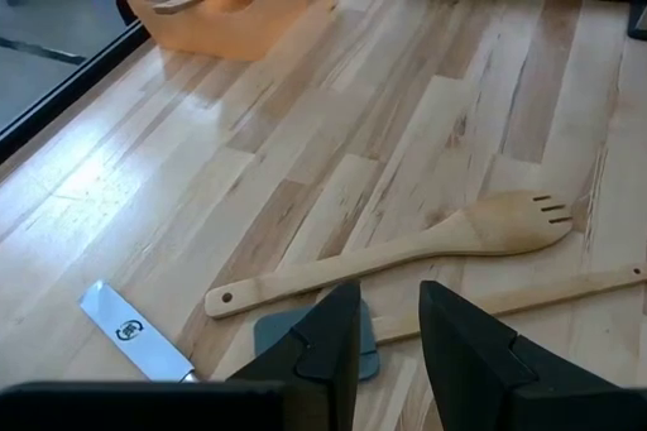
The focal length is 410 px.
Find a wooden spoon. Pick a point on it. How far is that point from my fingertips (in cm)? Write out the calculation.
Where the fingertips would meet: at (387, 302), depth: about 11.0 cm
Wooden spoon: at (516, 221), depth: about 32.7 cm
Ahead = object depth - fingertip depth = 32.7 - 11.0 = 21.7 cm
Right of the fingertips: about 12.4 cm
Down from the fingertips: about -2.7 cm
Total distance = sqrt(ahead^2 + right^2 + down^2) = sqrt(21.7^2 + 12.4^2 + (-2.7)^2) = 25.1 cm
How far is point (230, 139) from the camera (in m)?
0.436
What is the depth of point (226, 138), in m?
0.438
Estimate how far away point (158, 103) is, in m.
0.486
